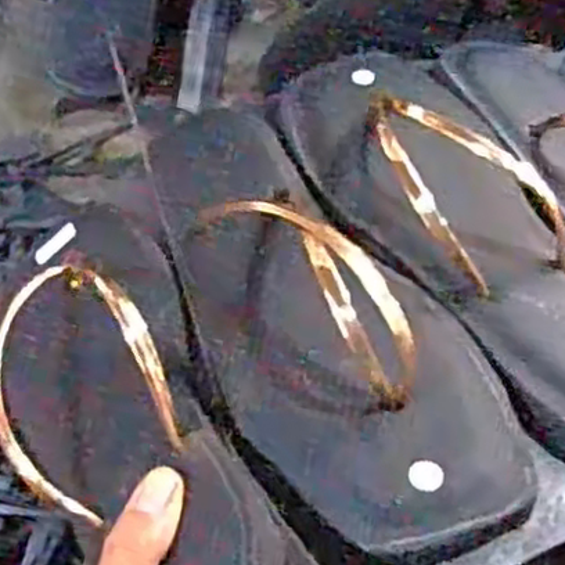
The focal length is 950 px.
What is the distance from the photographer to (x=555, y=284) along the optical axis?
41.1cm

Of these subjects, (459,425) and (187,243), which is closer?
(459,425)

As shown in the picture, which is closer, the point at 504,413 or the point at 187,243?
the point at 504,413

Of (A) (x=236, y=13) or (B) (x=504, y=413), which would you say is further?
(A) (x=236, y=13)

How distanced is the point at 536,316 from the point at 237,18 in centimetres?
32.2

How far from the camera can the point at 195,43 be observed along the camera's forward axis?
624mm

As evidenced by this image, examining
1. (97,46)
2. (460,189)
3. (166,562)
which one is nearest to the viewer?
(166,562)

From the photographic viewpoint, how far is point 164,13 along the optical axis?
2.018 feet

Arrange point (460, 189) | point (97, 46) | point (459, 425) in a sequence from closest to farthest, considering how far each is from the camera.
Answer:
point (459, 425) < point (460, 189) < point (97, 46)

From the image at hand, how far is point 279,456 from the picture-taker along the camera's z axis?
365 mm

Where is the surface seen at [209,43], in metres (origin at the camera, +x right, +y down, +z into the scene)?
(-0.049, -0.160, 0.625)

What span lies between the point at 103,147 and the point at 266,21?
13.7 cm

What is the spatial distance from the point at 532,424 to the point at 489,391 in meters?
0.02

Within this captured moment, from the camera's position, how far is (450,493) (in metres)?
0.35

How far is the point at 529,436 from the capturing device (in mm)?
368

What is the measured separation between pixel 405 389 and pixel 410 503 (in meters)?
0.04

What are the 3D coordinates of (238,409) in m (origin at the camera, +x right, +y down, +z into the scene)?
(-0.017, 0.050, 0.379)

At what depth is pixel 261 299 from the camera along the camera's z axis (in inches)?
16.38

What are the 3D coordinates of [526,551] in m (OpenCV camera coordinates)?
(0.085, 0.093, 0.340)

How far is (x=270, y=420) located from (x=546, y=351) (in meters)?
0.12

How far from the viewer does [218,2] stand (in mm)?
618

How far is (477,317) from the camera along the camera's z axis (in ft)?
1.31

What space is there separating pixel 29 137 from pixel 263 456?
33.2cm
